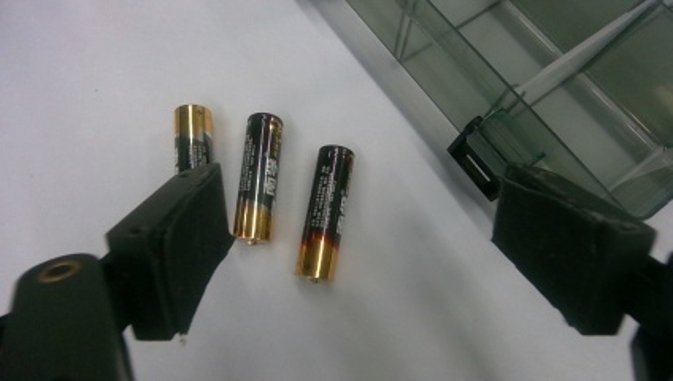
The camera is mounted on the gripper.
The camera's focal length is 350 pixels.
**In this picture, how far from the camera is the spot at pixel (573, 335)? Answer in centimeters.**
12.3 cm

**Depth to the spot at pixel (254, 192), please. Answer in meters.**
0.124 m

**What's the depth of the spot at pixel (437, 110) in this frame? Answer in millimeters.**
147 mm

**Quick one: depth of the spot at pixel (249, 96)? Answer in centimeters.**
15.0 cm

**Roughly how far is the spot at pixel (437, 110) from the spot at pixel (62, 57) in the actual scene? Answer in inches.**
6.7 in

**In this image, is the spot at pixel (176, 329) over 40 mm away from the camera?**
yep

